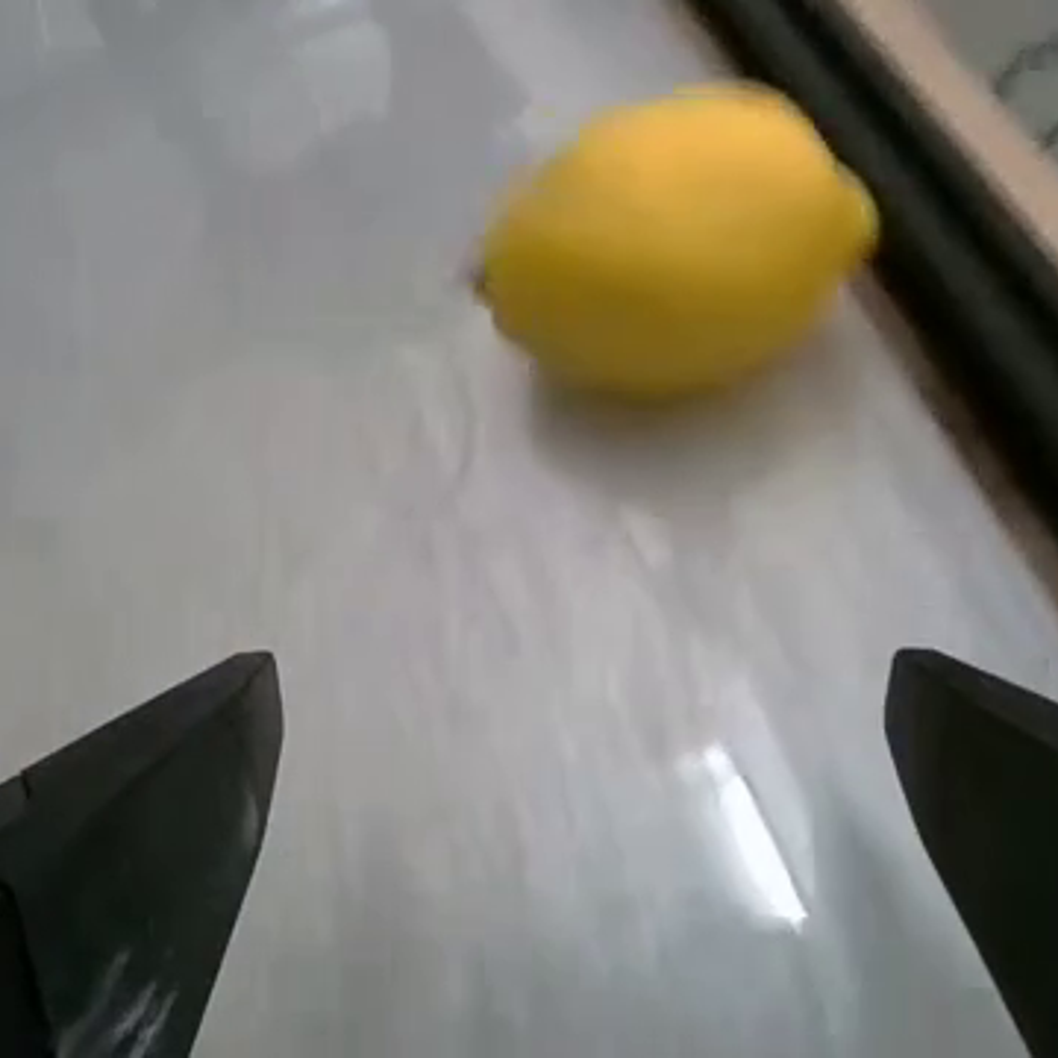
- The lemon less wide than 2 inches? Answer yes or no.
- No.
